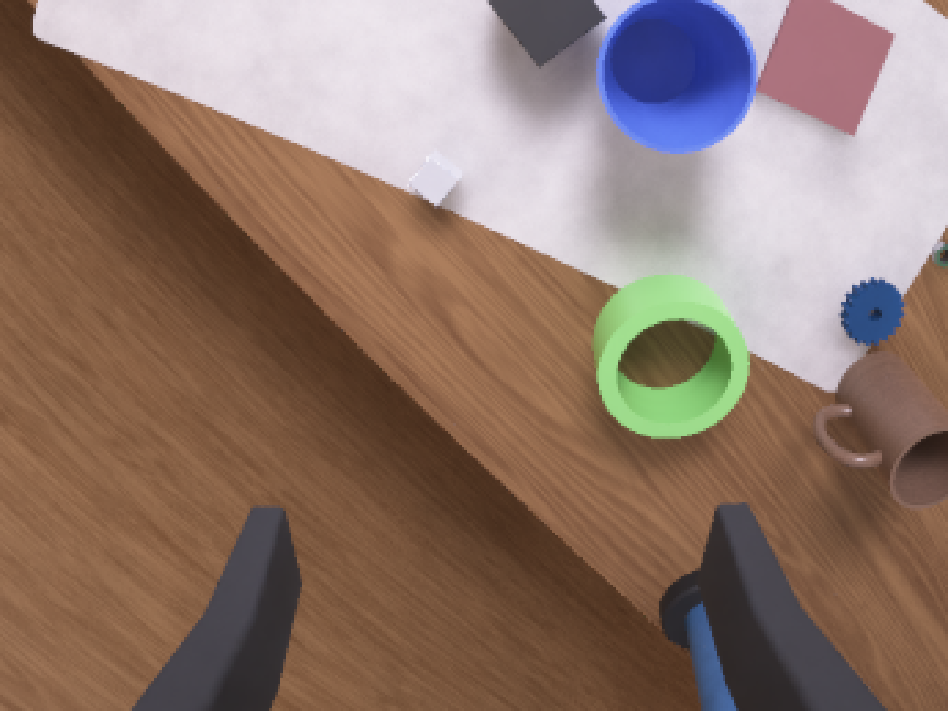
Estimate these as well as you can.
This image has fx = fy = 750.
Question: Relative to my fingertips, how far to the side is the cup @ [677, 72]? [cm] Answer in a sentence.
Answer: The TCP must translate sideways to align with the cup @ [677, 72], by 11.8 centimetres right.

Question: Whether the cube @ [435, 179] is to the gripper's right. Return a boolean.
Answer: False

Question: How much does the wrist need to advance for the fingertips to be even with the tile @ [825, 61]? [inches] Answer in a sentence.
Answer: Along where the gripper points, the separation between its tips and the tile @ [825, 61] is 14.4 inches.

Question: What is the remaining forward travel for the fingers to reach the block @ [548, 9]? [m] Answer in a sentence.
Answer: The approach-axis offset between the TCP and the block @ [548, 9] is 0.337 metres.

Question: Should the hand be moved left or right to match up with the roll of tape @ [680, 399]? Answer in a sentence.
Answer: Horizontally, the roll of tape @ [680, 399] is offset from the gripper to the right.

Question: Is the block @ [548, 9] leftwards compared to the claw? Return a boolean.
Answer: False

